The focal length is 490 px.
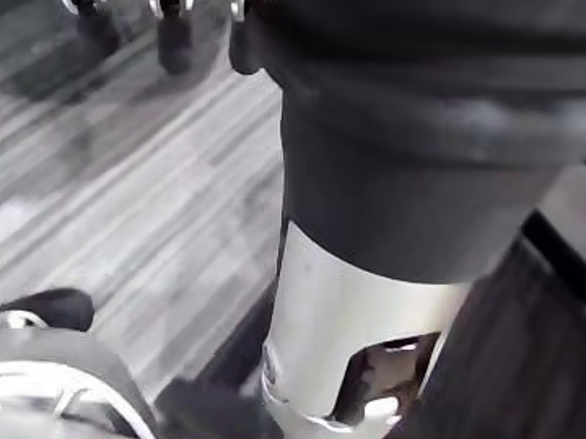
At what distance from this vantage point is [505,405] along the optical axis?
2.354ft

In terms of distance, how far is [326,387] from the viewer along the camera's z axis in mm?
97

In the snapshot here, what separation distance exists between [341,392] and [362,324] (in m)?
0.019

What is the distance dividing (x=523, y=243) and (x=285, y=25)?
2.722 ft

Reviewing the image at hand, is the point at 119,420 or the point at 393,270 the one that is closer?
the point at 393,270

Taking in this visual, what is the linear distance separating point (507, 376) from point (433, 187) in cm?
74.4

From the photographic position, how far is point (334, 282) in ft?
0.276

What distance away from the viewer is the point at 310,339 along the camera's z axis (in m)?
0.093

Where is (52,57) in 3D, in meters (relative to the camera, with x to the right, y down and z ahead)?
(-0.304, -0.206, 0.583)

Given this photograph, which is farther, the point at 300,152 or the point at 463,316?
the point at 463,316

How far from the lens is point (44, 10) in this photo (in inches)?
23.25

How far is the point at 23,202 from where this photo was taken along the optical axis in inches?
20.84

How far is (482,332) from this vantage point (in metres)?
0.735

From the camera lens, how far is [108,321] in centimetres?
54.5

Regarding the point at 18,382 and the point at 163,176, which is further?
the point at 163,176

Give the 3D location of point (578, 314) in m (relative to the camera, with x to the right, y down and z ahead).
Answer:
(0.427, 0.141, 0.833)

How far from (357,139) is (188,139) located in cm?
60.9

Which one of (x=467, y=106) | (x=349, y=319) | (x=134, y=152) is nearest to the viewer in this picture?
(x=467, y=106)

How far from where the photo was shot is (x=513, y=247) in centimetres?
80.6

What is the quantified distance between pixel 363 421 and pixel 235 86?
654 millimetres

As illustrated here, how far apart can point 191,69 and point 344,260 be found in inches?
25.73

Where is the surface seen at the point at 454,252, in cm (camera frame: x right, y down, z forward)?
(2.3, 0.5, 7.8)

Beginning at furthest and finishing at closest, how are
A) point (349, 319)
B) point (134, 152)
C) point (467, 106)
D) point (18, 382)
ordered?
point (134, 152)
point (18, 382)
point (349, 319)
point (467, 106)
